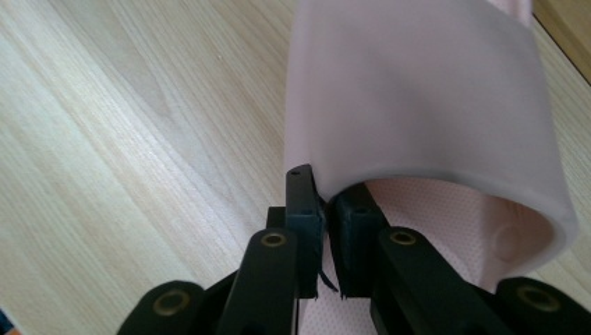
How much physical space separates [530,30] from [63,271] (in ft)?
0.874

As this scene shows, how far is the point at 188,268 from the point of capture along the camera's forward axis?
15.1cm

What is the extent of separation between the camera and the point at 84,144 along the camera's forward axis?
5.92 inches

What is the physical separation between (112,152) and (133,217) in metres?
0.034

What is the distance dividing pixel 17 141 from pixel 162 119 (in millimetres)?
72

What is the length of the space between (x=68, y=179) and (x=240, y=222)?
3.47 inches

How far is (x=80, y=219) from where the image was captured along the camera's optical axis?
15.0 cm

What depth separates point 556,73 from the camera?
15.8 centimetres

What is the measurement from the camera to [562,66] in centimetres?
15.8

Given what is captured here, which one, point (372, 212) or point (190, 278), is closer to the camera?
point (372, 212)

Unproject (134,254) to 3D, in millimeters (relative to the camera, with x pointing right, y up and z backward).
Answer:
(-80, -44, -150)

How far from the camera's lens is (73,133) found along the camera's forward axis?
150 millimetres

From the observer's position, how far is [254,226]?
0.152 meters

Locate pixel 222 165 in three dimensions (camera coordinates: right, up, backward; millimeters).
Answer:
(-36, 1, -152)

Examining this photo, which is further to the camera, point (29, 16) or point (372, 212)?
point (29, 16)

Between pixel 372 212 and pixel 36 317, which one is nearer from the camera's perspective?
pixel 372 212

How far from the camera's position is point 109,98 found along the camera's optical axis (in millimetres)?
151

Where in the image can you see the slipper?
[418, 105]
